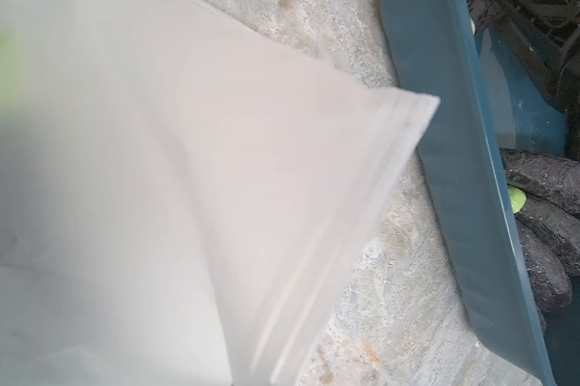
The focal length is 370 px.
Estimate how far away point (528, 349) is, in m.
0.251
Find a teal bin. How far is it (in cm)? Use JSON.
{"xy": [579, 329], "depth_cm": 31.7}
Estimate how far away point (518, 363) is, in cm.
26.9
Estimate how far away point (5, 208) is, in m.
0.158
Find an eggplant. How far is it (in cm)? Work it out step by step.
Pixel: (557, 179)
Opposite edges: (538, 196), (557, 156)
Span in the image = √((557 - 538)² + (196 - 156)²) = 44 px
Actual span ≈ 3.5 cm
Depth = focal length · actual span / span in the image = 370 · 3.5 / 44 = 29.4 cm
